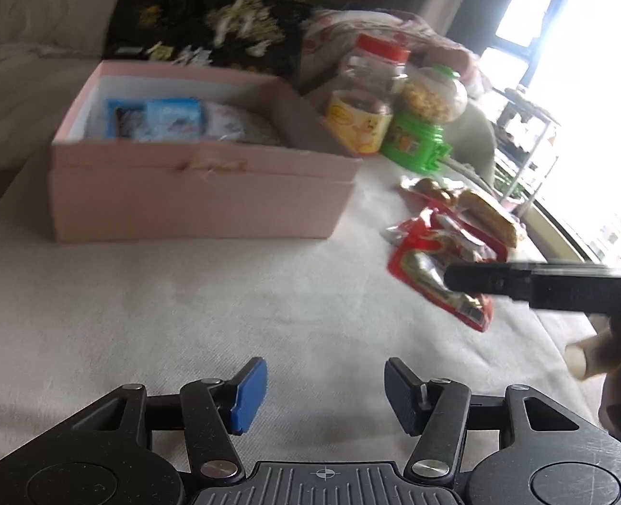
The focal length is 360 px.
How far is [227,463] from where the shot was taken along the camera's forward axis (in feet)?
0.200

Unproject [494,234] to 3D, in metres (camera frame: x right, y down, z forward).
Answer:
(0.221, -0.024, 0.393)

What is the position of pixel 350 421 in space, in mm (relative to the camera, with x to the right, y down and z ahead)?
(20, 83, 163)

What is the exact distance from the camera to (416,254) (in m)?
0.281

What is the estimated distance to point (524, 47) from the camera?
83.17 inches

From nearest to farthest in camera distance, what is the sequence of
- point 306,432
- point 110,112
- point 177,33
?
point 306,432 → point 110,112 → point 177,33

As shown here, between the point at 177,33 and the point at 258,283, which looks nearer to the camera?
the point at 258,283

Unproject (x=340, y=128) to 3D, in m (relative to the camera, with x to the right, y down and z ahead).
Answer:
(0.035, -0.150, 0.416)

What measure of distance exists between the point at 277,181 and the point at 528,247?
14.47 inches

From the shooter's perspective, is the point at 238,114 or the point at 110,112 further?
the point at 238,114

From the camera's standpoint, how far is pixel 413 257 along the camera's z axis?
280 mm

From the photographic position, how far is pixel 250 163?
20.6cm

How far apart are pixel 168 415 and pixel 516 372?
0.805ft

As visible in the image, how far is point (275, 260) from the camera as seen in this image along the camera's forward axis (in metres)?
0.238

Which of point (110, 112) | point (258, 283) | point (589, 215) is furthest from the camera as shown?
point (589, 215)

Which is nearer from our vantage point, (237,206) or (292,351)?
(292,351)

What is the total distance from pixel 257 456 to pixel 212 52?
15.58 inches

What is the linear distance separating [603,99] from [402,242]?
2.733m

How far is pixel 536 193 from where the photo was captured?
6.782ft

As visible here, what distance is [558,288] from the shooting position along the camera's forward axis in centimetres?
13.1

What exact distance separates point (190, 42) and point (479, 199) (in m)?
0.390

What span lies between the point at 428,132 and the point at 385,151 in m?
0.064

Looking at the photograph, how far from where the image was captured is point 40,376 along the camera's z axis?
12.3cm
